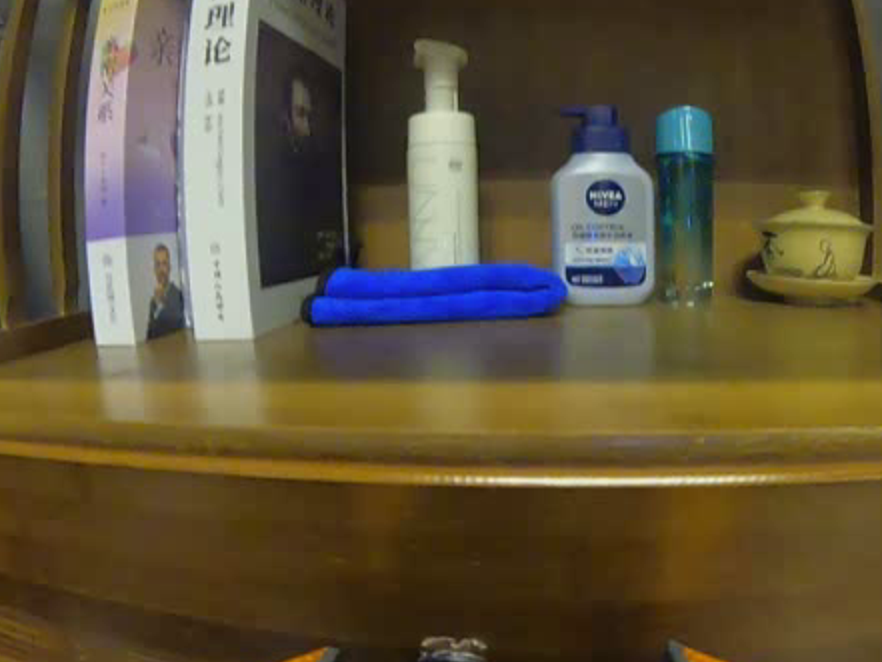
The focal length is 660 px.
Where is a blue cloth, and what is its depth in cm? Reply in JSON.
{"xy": [457, 293], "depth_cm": 33.6}
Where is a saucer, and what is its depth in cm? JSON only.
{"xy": [803, 289], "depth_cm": 37.3}
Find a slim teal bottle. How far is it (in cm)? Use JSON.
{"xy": [687, 279], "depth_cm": 38.7}
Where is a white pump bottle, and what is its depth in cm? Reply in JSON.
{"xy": [439, 129], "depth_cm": 36.7}
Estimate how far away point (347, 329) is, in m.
0.316
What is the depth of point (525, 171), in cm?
47.2
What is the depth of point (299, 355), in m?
0.252
